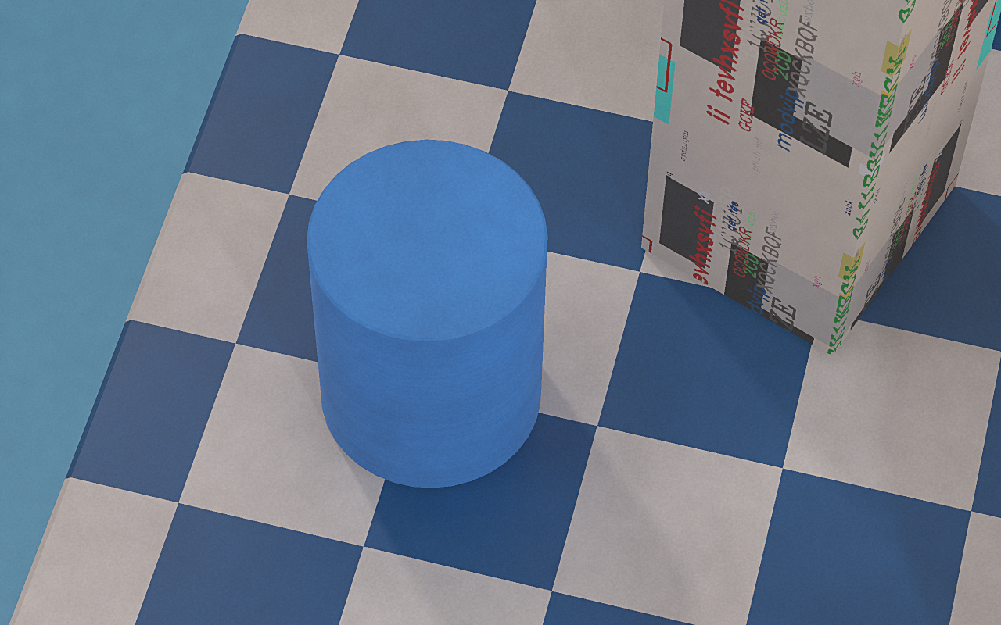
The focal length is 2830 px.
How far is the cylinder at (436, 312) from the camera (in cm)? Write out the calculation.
Physical size ~ 6.0 cm
Edges: (315, 324), (544, 303)
Apparent size = sqrt((544 - 315)**2 + (324 - 303)**2) = 230 px
Distance from the camera = focal length * physical size / apparent size = 2830 * 6.0 / 230 = 73.8 cm
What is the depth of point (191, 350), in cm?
80.2
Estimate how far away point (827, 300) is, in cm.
78.1
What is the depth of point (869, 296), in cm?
80.4
